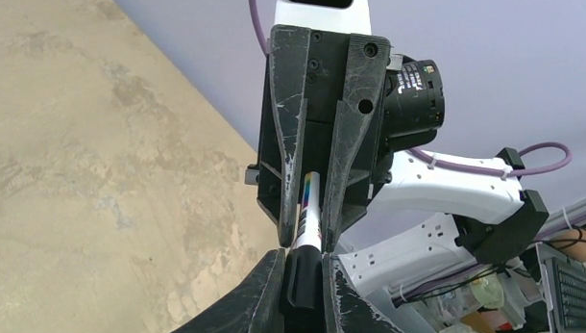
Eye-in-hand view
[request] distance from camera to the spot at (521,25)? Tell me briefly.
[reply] The spot at (521,25) has a depth from the camera of 64 cm.
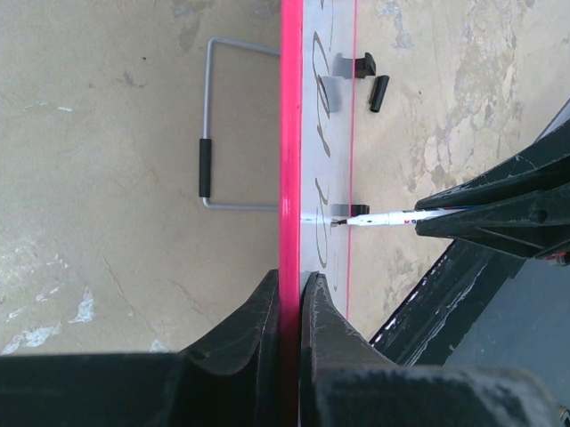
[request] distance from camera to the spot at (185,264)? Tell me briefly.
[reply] The spot at (185,264) has a depth from the camera of 35 cm.
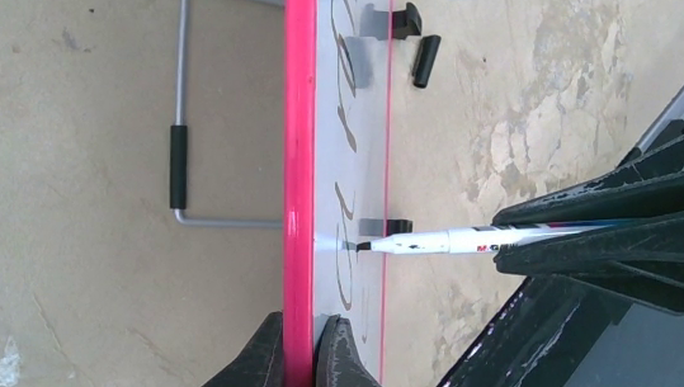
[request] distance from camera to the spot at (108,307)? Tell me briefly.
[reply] The spot at (108,307) has a depth from the camera of 33 cm.
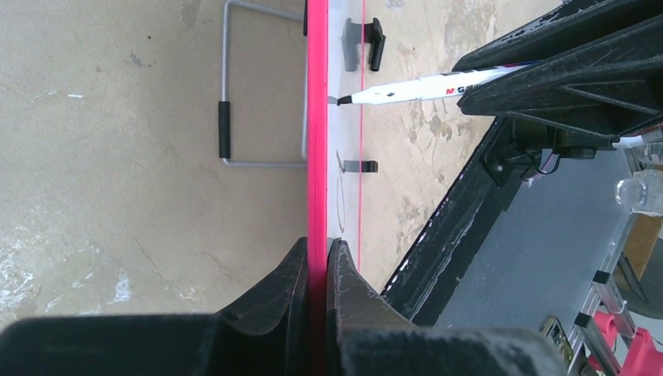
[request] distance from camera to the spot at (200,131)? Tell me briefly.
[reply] The spot at (200,131) has a depth from the camera of 33 cm.
